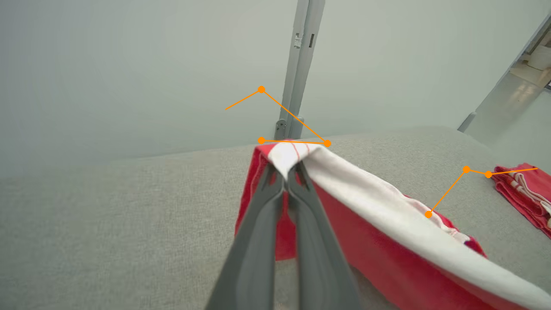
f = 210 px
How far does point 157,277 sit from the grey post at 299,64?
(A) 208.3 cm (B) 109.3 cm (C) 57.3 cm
C
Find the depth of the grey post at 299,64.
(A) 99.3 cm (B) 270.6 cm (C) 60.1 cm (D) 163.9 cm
C
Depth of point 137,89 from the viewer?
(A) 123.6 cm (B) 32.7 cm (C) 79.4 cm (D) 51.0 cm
D
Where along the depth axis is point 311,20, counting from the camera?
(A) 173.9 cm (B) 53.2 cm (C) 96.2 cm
B
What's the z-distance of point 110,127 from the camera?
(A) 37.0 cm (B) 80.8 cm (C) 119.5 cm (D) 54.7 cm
D
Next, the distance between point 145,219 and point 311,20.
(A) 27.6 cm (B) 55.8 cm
B
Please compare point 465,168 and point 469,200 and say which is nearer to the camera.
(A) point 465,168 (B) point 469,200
B
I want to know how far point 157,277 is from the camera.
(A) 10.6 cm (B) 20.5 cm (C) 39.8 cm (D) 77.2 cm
B
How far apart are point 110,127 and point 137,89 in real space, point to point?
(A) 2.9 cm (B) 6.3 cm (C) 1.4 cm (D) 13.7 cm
D
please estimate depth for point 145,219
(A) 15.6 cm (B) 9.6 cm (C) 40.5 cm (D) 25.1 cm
D
